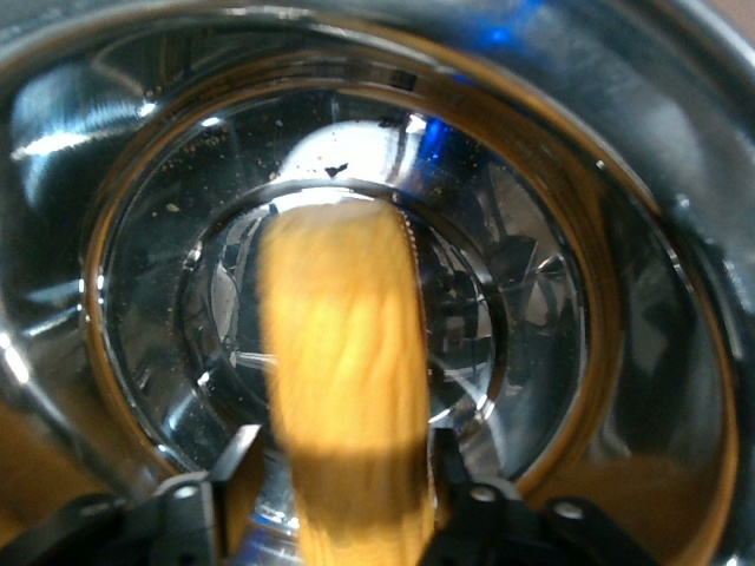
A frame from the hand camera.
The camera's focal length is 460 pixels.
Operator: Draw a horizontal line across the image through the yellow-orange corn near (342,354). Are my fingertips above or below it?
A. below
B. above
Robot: A.
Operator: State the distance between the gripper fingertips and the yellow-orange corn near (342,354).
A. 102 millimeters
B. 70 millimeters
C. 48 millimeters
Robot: C.
